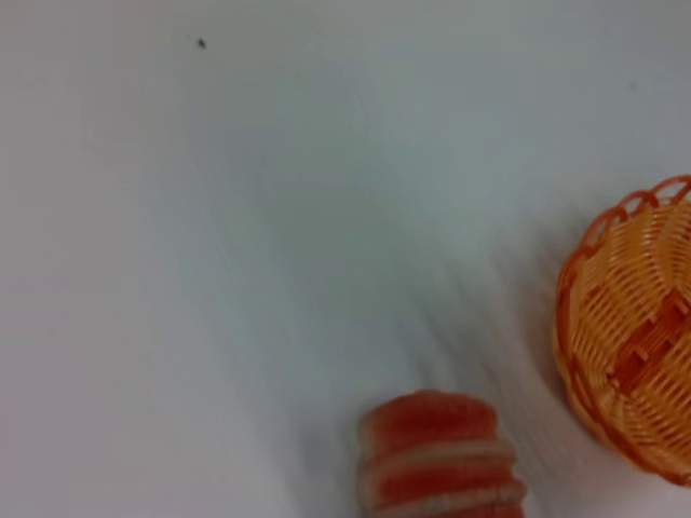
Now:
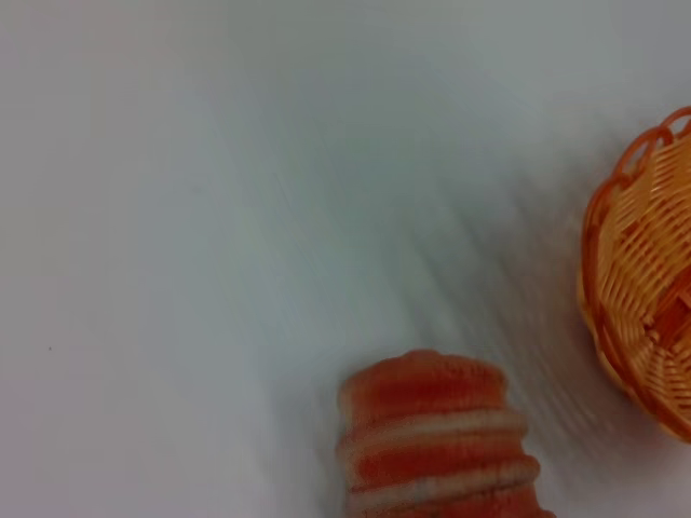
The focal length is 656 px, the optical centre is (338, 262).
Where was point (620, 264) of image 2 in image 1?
[585, 322]
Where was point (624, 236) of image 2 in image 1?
[588, 298]
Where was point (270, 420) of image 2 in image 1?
[299, 449]
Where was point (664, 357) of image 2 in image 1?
[623, 402]
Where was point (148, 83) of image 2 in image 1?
[192, 157]
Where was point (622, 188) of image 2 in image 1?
[586, 257]
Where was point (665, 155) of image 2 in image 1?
[621, 231]
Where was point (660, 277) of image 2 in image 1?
[618, 334]
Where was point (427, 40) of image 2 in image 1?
[421, 127]
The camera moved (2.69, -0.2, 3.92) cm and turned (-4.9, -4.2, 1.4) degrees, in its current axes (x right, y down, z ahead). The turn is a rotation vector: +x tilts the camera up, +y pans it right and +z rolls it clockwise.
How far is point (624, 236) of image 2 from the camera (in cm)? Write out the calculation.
In image 1: (588, 298)
Lens distortion: small
With the camera's turn undone = (588, 298) rotated by (4.9, 4.2, -1.4) degrees = (645, 235)
Shift in x = 645 - 624 = 21 px
Pixels from centre = 645 - 338 = 307 px
Depth = (focal length · move right - pixels from centre · move ahead) / shift = (656 · 2.69 - 307 · 3.92) / 21 = (1764.64 - 1203.44) / 21 = 561.2 / 21 = 26.7 cm
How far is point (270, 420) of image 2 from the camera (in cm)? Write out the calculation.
In image 1: (299, 449)
Lens distortion: small
With the camera's turn undone = (299, 449) rotated by (4.9, 4.2, -1.4) degrees = (351, 390)
Shift in x = 351 - 270 = 81 px
Pixels from centre = 351 - 338 = 13 px
Depth = (focal length · move right - pixels from centre · move ahead) / shift = (656 · 2.69 - 13 · 3.92) / 81 = (1764.64 - 50.96) / 81 = 1713.68 / 81 = 21.2 cm
